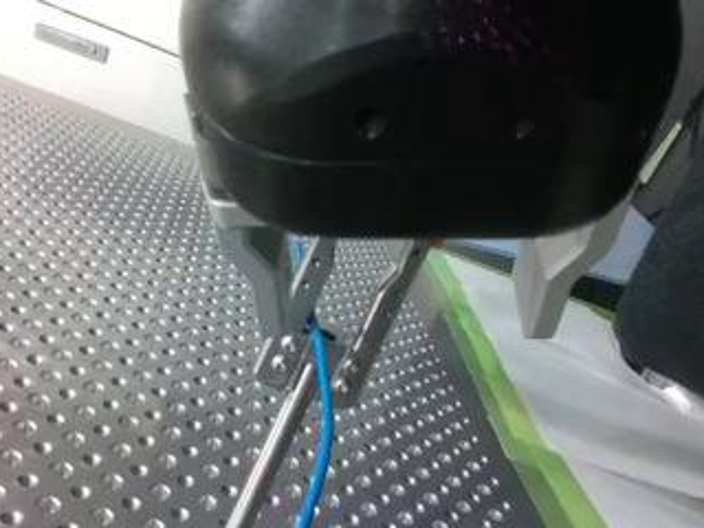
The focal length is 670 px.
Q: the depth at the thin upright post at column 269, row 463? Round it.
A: 0.20 m or so.
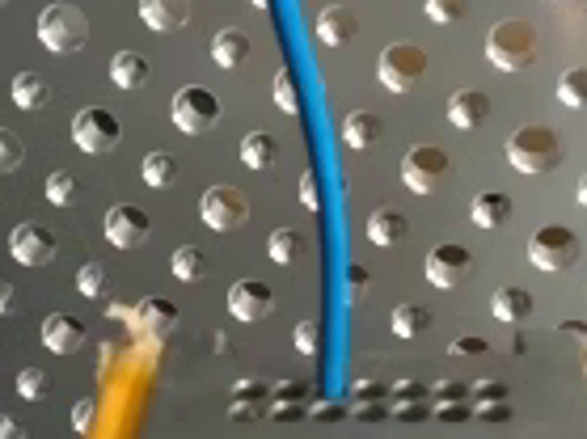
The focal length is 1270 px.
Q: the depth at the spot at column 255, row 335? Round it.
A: 0.25 m or so.
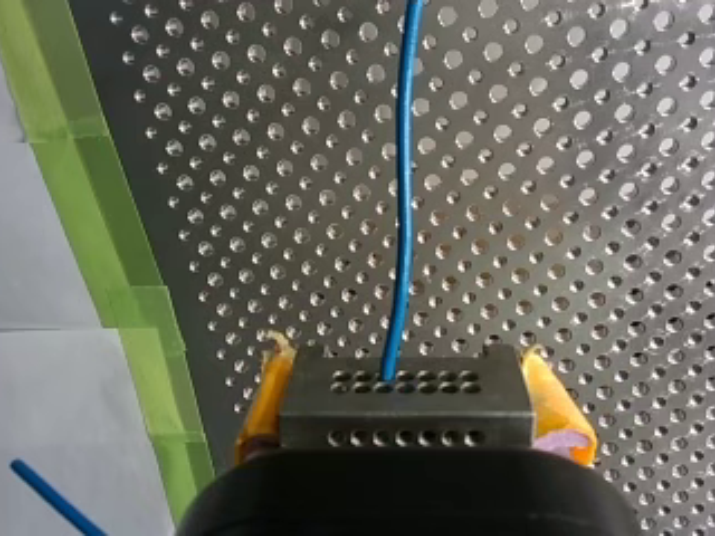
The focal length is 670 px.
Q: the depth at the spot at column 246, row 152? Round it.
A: 0.38 m or so.
